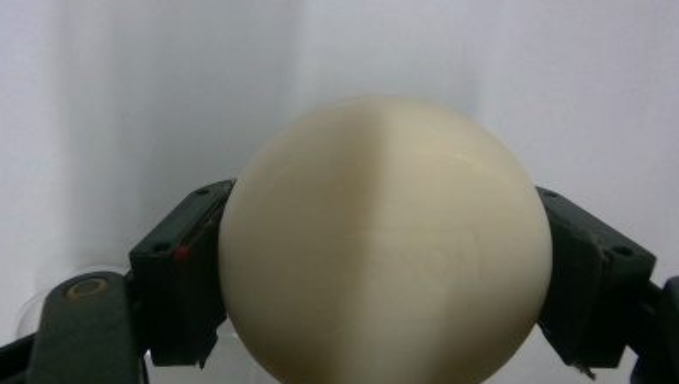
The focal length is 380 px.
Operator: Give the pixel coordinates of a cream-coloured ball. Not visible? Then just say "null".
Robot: <383, 249>
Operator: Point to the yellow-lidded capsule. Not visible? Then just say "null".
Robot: null
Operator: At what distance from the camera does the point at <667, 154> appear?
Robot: Approximately 5.2 inches
